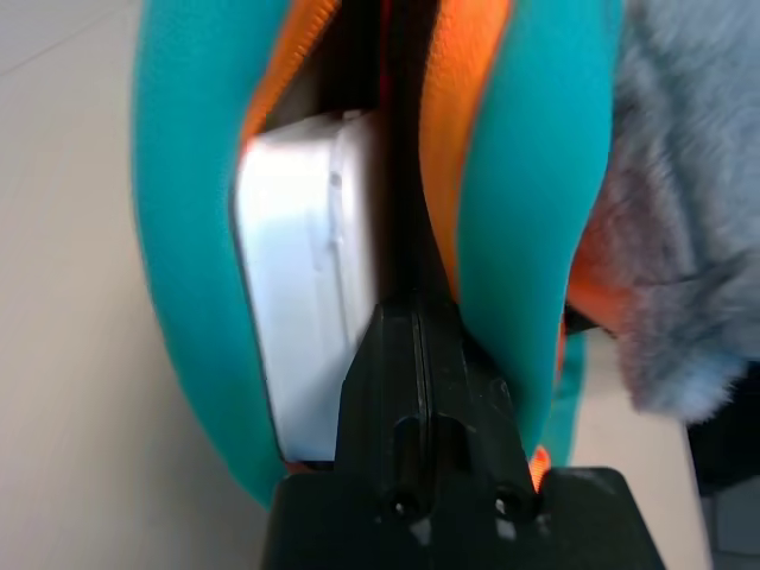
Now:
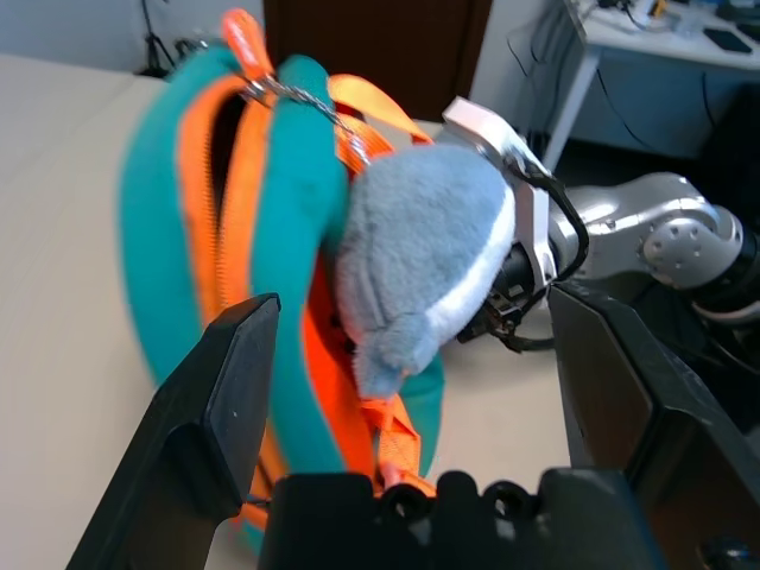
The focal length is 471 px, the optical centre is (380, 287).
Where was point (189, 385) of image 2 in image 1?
on the gripper
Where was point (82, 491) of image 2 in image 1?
[80, 465]
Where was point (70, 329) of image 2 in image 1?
[84, 253]
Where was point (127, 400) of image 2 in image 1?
[147, 353]
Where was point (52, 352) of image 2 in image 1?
[59, 278]
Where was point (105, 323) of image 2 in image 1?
[127, 251]
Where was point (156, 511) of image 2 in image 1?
on the gripper
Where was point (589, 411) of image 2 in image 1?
on the gripper
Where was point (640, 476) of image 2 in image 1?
on the gripper
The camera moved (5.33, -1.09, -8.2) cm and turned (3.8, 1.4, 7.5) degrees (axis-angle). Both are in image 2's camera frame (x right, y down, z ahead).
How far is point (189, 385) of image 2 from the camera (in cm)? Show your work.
Same point in image 1: it moves with the camera, so can't triangulate
Depth by eye ≈ 8.3 cm
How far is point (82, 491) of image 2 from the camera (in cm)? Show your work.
Same point in image 1: (80, 465)
Lens distortion: small
Without the rotation = (80, 465) rotated by (-3.8, -1.4, -7.5) degrees = (83, 546)
Parallax in y = 546 - 491 = 55 px
Pixels from centre = 546 - 287 = 259 px
Depth = (focal length · move down - pixels from centre · move ahead) / parallax = (471 · (-1.09) - 259 · (-8.2)) / 55 = (-513.39 - (-2123.8)) / 55 = 1610.41 / 55 = 29.3 cm
